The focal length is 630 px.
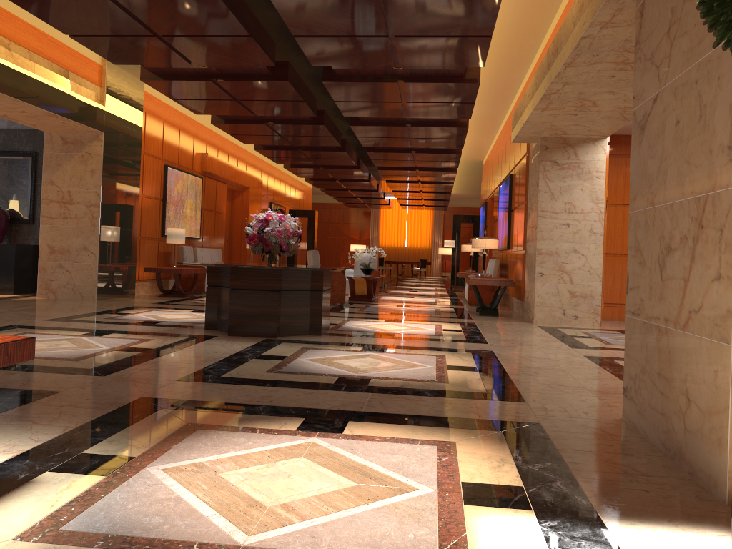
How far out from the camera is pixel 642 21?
11.8 feet

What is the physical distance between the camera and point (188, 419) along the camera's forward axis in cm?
327

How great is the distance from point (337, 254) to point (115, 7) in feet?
92.7

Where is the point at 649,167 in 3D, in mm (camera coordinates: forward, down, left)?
(3370, -434, -1508)

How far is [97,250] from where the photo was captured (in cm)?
1030

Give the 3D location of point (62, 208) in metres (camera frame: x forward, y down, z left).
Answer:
(10.37, -0.67, 4.97)

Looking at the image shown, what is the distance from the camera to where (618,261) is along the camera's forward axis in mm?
10200

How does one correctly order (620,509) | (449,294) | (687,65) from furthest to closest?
1. (449,294)
2. (687,65)
3. (620,509)

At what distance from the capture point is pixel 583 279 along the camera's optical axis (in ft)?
30.1

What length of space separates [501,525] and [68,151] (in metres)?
10.2

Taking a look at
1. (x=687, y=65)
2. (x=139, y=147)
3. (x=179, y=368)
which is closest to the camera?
(x=687, y=65)

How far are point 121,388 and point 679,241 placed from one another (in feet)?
10.7

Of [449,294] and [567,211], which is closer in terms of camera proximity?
[567,211]

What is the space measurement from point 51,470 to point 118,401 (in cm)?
117

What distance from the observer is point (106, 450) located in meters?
2.73

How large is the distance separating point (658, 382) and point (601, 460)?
1.77 ft

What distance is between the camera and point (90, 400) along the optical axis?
3.60 meters

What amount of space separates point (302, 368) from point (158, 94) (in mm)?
9303

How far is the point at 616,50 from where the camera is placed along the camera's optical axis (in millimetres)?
5440

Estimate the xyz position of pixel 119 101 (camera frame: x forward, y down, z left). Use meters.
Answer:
(10.76, -2.51, 4.20)

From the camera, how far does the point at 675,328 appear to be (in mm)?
2930

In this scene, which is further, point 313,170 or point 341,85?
point 313,170

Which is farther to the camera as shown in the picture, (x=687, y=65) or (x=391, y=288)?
(x=391, y=288)
